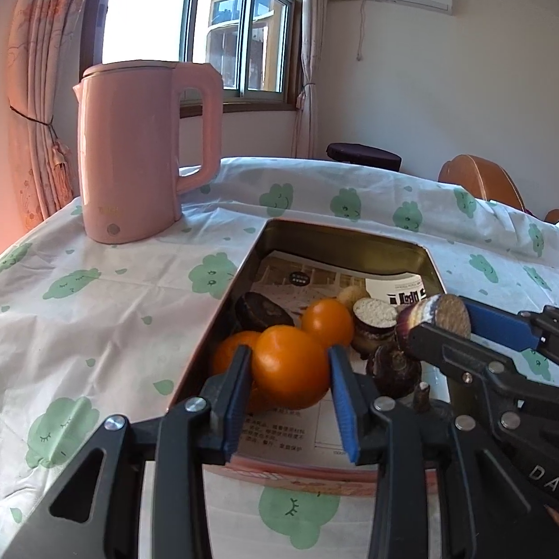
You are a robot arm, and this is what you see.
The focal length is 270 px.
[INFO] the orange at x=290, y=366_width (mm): 30
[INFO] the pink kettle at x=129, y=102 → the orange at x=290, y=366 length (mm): 293
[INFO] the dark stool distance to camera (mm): 1795
